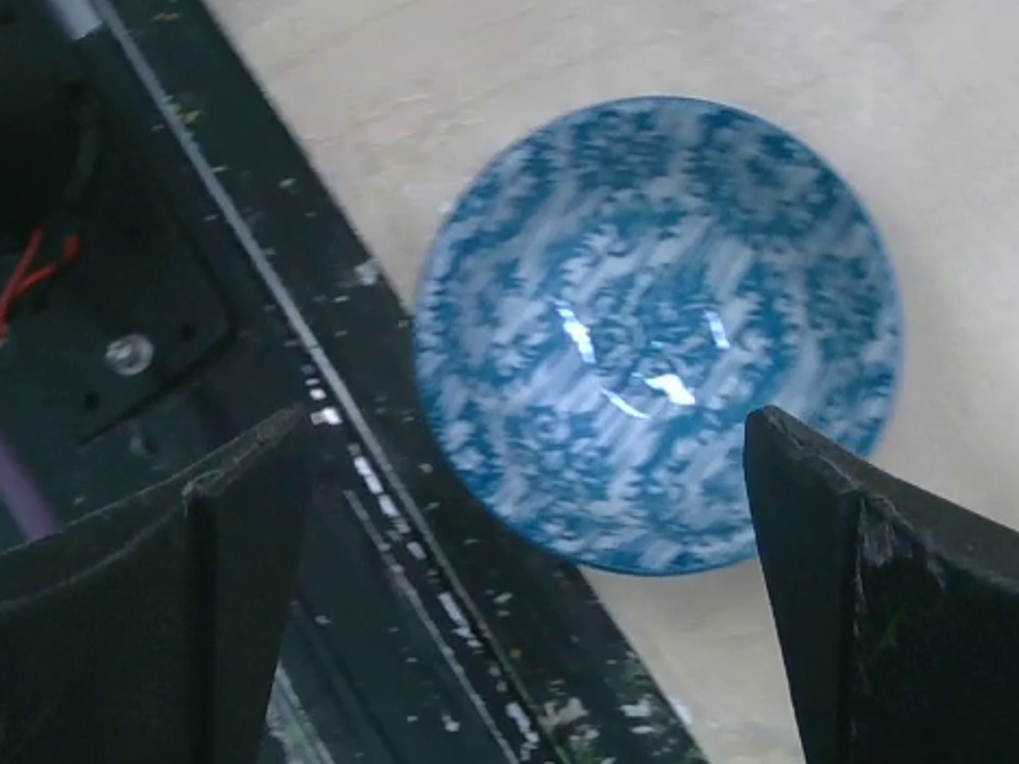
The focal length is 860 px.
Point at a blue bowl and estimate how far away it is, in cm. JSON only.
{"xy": [658, 270], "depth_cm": 25.5}
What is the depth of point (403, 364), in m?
0.290
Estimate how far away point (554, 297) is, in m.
0.255
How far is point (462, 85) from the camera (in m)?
0.287
